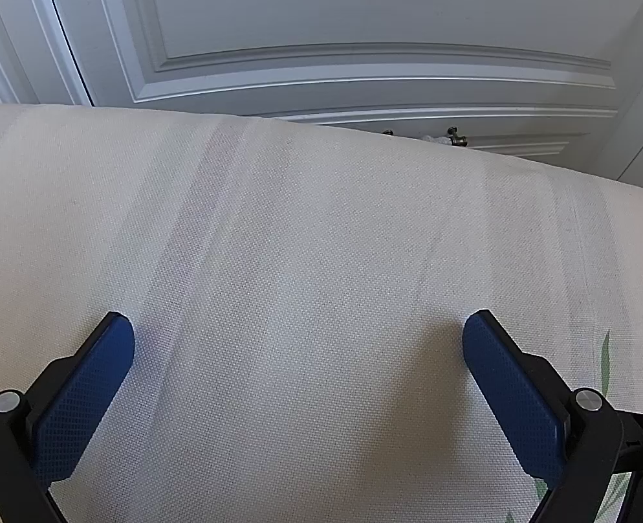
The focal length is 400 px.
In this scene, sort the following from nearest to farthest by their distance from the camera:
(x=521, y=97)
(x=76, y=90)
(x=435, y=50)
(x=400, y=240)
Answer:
1. (x=400, y=240)
2. (x=76, y=90)
3. (x=435, y=50)
4. (x=521, y=97)

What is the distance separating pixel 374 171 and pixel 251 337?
0.243ft

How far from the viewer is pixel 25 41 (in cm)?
24.9

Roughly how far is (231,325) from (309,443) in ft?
0.13

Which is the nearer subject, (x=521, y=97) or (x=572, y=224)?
(x=572, y=224)

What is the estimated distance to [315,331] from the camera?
115 mm

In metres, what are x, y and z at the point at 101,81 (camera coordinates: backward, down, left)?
(-0.330, -0.176, 0.223)

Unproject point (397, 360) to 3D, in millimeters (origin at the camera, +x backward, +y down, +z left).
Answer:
(-112, 29, -22)

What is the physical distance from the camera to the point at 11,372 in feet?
0.32

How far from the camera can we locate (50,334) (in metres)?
0.11

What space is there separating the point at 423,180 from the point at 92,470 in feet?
0.48

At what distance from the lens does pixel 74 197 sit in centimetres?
13.1

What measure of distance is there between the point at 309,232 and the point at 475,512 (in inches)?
4.03

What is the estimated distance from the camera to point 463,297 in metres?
0.12

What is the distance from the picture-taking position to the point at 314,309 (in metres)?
0.12

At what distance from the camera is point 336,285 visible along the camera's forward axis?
0.399 feet

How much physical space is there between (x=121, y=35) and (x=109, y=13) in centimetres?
2.8

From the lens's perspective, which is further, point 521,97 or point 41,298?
point 521,97

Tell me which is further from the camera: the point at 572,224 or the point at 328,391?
the point at 572,224

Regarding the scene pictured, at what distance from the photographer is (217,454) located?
97 mm

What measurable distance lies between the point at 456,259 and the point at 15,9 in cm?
38.6

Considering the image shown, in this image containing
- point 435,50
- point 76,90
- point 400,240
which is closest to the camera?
point 400,240

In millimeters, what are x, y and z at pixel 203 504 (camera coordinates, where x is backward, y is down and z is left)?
(-89, 66, 30)
